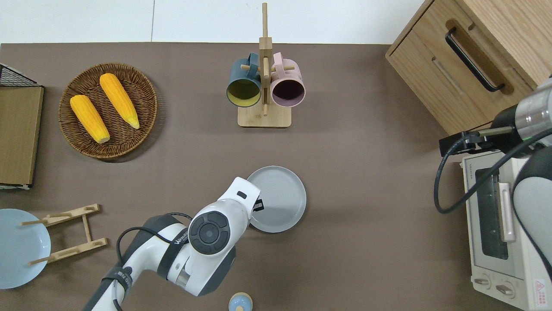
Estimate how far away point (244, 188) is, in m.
0.65
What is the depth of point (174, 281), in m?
0.54
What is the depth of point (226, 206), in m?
0.54
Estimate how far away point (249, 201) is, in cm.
63.8
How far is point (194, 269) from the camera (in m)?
0.51
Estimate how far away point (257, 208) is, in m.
0.77
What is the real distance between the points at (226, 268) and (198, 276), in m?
0.05
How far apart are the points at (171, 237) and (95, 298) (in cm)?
14.4
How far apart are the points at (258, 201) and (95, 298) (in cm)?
40.2
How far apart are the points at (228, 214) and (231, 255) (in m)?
0.09
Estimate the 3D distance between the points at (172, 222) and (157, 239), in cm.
4.6
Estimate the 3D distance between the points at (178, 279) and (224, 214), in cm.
14.5
